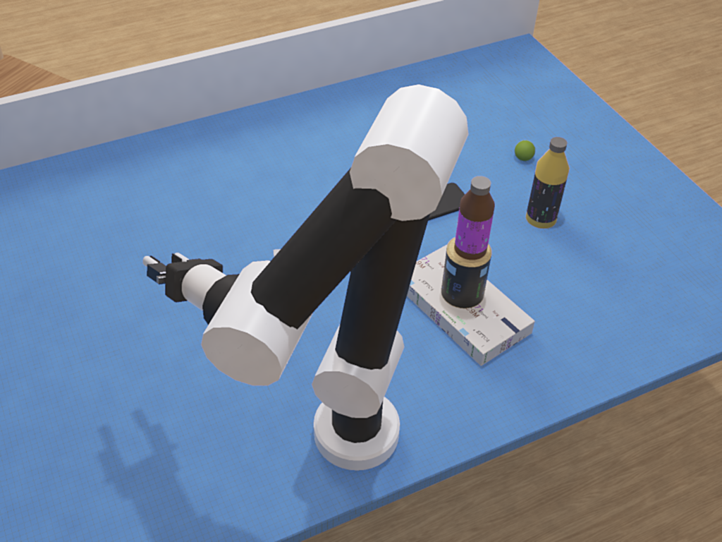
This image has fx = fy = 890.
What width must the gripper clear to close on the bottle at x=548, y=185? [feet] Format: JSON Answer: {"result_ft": 0.2}
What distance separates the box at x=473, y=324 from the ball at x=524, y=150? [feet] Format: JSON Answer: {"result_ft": 1.6}
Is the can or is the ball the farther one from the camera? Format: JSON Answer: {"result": "ball"}
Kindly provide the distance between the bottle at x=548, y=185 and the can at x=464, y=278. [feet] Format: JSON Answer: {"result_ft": 1.0}
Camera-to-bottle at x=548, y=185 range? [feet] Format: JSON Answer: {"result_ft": 5.3}
